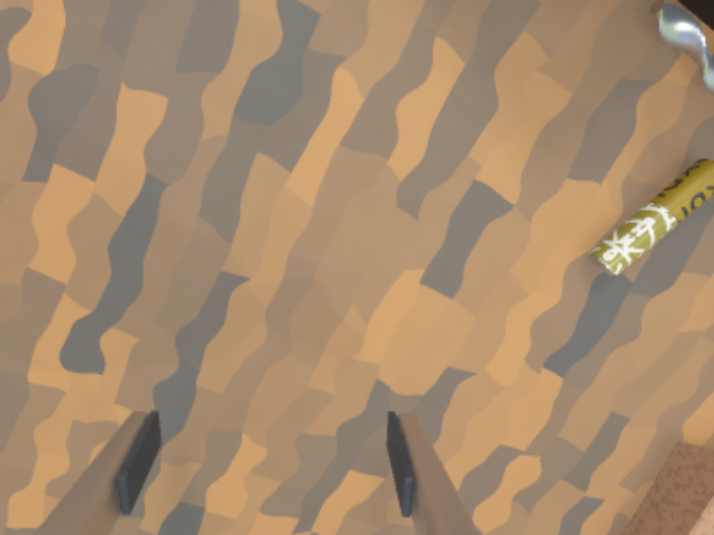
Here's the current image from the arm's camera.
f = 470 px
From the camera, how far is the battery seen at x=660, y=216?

Approximately 15.6 cm.

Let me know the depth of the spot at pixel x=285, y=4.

Approximately 13.0 cm.

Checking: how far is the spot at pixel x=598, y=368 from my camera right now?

Approximately 18.4 cm.

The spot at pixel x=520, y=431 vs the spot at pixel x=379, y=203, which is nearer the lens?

The spot at pixel x=379, y=203.

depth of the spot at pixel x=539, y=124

Approximately 15.1 cm.

